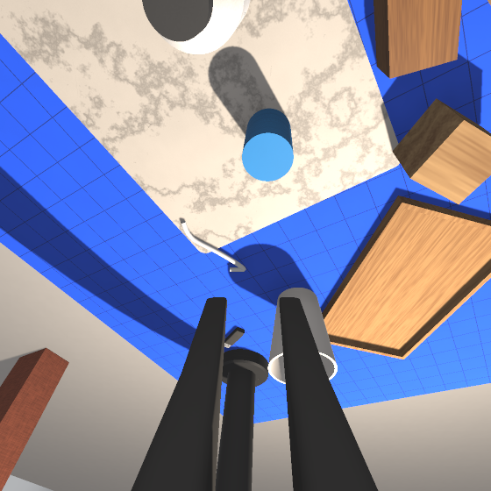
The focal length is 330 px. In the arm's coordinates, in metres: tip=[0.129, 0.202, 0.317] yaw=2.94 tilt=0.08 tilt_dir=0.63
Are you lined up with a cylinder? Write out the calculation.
Cylinder: pixel (267, 145)
Spot straight below the gripper: (266, 93)
Offset right in the picture ≈ 0.003 m
Offset up in the picture ≈ -0.023 m
Picture right, in the arm's axes = (cos(yaw), sin(yaw)) = (cos(2.94), sin(2.94)) = (-0.980, 0.200)
Picture up, in the arm's axes = (-sin(yaw), cos(yaw)) = (-0.200, -0.980)
Move = offset right × picture right + offset up × picture up = 0.003 × (-0.980, 0.200) + (-0.023) × (-0.200, -0.980) = (0.002, 0.023) m
Goal = tip + move = (0.129, 0.202) + (0.002, 0.023) = (0.131, 0.225) m
Distance to move = √(0.002² + 0.023²) = 0.023 m
Lined up (within 0.02 m)? 0.023 ≥ 0.02, so no
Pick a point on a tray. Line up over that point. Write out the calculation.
Tray: pixel (409, 278)
Spot straight below the gripper: (266, 93)
Offset right in the picture ≈ 0.186 m
Offset up in the picture ≈ -0.220 m
Picture right, in the arm's axes = (cos(yaw), sin(yaw)) = (cos(2.94), sin(2.94)) = (-0.980, 0.200)
Picture up, in the arm's axes = (-sin(yaw), cos(yaw)) = (-0.200, -0.980)
Move = offset right × picture right + offset up × picture up = 0.186 × (-0.980, 0.200) + (-0.220) × (-0.200, -0.980) = (-0.138, 0.253) m
Goal = tip + move = (0.129, 0.202) + (-0.138, 0.253) = (-0.009, 0.455) m
Distance to move = √((-0.138)² + 0.253²) = 0.288 m
Already lined up (within 0.02 m)? 0.288 ≥ 0.02, so no
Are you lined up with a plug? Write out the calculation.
Plug: pixel (233, 337)
Spot straight below the gripper: (266, 93)
Offset right in the picture ≈ -0.043 m
Offset up in the picture ≈ -0.357 m
Picture right, in the arm's axes = (cos(yaw), sin(yaw)) = (cos(2.94), sin(2.94)) = (-0.980, 0.200)
Picture up, in the arm's axes = (-sin(yaw), cos(yaw)) = (-0.200, -0.980)
Move = offset right × picture right + offset up × picture up = -0.043 × (-0.980, 0.200) + (-0.357) × (-0.200, -0.980) = (0.114, 0.341) m
Goal = tip + move = (0.129, 0.202) + (0.114, 0.341) = (0.243, 0.543) m
Distance to move = √(0.114² + 0.341²) = 0.360 m
Lined up (within 0.02 m)? 0.360 ≥ 0.02, so no
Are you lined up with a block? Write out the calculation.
Block: pixel (416, 34)
Spot straight below the gripper: (266, 93)
Offset right in the picture ≈ 0.102 m
Offset up in the picture ≈ 0.047 m
Picture right, in the arm's axes = (cos(yaw), sin(yaw)) = (cos(2.94), sin(2.94)) = (-0.980, 0.200)
Picture up, in the arm's axes = (-sin(yaw), cos(yaw)) = (-0.200, -0.980)
Move = offset right × picture right + offset up × picture up = 0.102 × (-0.980, 0.200) + 0.047 × (-0.200, -0.980) = (-0.109, -0.026) m
Goal = tip + move = (0.129, 0.202) + (-0.109, -0.026) = (0.020, 0.176) m
Distance to move = √((-0.109)² + (-0.026)²) = 0.112 m
Lined up (within 0.02 m)? 0.112 ≥ 0.02, so no
